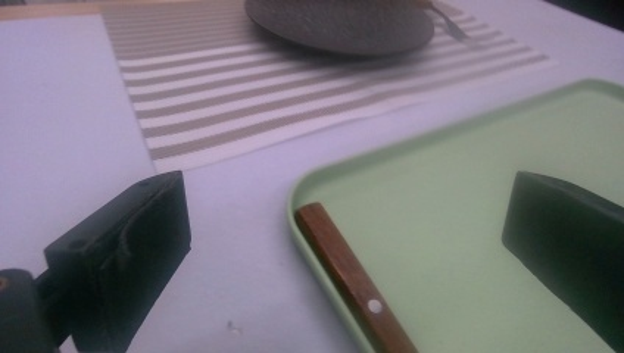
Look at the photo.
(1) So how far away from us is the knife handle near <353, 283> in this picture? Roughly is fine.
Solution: The depth is 14 centimeters.
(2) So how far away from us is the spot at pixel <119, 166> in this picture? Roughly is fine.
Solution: The depth is 19 centimeters.
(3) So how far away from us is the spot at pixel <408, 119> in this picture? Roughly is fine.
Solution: The depth is 26 centimeters.
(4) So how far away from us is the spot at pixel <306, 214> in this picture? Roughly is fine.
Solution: The depth is 17 centimeters.
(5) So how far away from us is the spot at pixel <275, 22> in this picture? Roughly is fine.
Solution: The depth is 33 centimeters.
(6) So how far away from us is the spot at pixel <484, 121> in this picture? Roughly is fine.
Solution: The depth is 26 centimeters.
